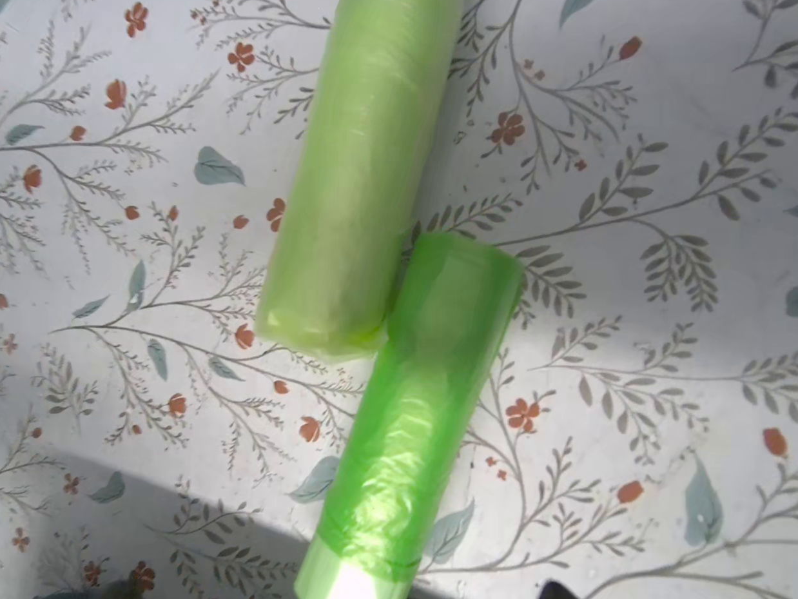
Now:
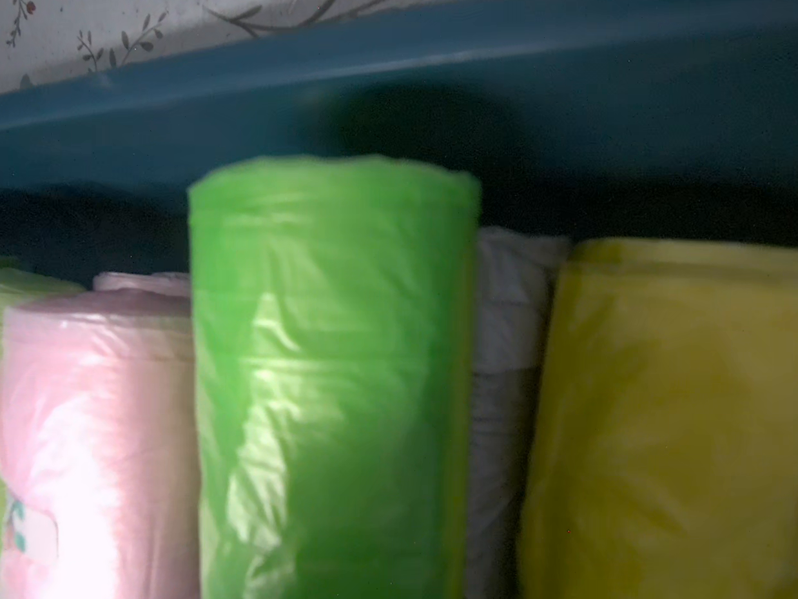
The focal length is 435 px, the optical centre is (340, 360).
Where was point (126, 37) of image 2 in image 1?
[225, 508]
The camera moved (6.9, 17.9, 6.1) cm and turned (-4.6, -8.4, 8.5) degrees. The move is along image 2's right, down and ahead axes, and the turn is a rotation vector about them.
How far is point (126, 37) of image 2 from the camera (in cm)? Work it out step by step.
Match in image 1: (225, 508)
Lens distortion: small, but non-square pixels can throw off triangulation
Estimated depth ~ 17.4 cm
